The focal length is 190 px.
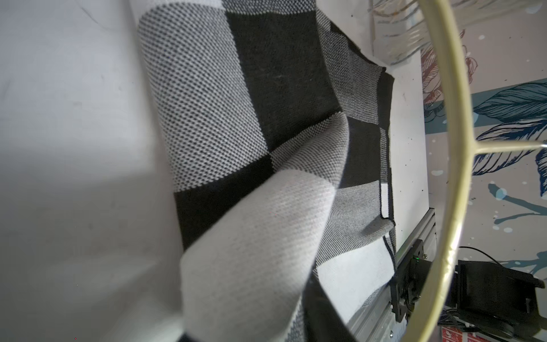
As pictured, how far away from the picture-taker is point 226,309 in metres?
0.068

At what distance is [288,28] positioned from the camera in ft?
0.394

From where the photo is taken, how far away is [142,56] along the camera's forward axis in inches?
3.63

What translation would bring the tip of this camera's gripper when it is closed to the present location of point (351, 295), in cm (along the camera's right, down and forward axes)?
(9.3, 8.5, 12.1)

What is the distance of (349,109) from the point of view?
0.715 ft

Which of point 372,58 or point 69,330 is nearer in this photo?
point 69,330

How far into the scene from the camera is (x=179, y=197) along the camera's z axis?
9.4 cm

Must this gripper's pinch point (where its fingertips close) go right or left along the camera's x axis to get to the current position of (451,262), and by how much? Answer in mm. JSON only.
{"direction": "right", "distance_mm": 97}

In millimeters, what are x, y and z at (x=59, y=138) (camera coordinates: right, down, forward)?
(-82, -10, 74)

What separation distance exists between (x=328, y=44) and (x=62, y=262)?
236 mm

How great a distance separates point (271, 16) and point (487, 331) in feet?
1.514

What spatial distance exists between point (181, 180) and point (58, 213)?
45 mm

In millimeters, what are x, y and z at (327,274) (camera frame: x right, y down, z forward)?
(55, 96, 185)

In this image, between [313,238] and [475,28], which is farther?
[475,28]

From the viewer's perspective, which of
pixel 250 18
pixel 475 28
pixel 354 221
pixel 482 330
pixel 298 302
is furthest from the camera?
pixel 475 28

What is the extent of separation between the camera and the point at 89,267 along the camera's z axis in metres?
0.079

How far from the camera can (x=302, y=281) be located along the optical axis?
76 mm

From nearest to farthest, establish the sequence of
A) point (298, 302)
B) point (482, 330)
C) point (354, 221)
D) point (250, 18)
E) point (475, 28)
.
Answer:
point (298, 302) < point (250, 18) < point (354, 221) < point (482, 330) < point (475, 28)

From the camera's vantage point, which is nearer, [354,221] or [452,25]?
[452,25]

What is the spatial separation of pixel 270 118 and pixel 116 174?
8.0 centimetres

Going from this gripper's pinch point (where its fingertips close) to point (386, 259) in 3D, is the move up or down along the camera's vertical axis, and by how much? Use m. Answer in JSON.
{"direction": "down", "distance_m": 0.074}

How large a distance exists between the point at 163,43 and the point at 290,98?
0.234 ft

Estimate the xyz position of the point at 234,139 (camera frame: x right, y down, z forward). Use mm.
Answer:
(-18, -13, 97)

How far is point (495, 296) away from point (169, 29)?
475mm

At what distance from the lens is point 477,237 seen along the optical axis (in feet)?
1.768

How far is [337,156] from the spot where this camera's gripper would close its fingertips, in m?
0.070

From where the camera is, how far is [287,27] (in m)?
0.119
